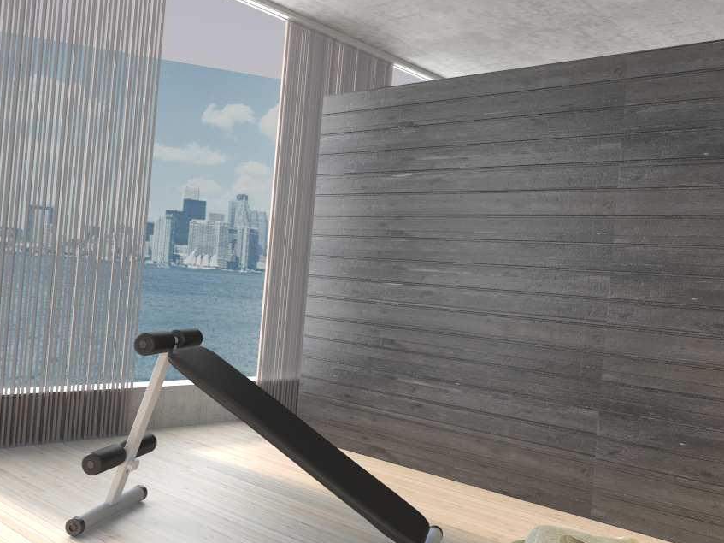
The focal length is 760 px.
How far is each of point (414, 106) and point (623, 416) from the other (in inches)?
80.1

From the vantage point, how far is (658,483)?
3.22m

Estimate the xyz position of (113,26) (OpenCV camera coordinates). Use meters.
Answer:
(-1.36, -1.34, 4.23)

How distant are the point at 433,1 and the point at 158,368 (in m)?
2.98

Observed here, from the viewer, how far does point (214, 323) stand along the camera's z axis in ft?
110

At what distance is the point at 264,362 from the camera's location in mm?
5148

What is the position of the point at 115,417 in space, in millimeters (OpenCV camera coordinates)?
(-1400, 832, 4346)

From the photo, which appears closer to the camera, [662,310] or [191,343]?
[191,343]

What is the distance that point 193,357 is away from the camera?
9.34 ft

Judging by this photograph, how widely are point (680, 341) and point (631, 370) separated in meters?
0.26

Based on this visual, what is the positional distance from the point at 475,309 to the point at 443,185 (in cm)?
71

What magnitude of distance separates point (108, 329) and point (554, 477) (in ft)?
8.33

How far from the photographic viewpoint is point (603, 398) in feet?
11.2

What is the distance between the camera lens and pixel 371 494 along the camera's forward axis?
272 centimetres

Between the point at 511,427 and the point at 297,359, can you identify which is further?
the point at 297,359

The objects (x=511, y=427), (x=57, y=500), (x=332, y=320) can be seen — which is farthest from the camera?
(x=332, y=320)

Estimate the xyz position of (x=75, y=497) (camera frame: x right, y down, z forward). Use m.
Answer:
(-1.19, 0.94, 3.19)

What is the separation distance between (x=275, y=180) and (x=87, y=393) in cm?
184

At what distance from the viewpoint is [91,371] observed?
4.23 meters

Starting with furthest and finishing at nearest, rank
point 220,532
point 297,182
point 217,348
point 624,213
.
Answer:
point 217,348 → point 297,182 → point 624,213 → point 220,532

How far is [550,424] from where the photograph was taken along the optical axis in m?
3.58

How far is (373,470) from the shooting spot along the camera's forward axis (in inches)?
158

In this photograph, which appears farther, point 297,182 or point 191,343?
point 297,182
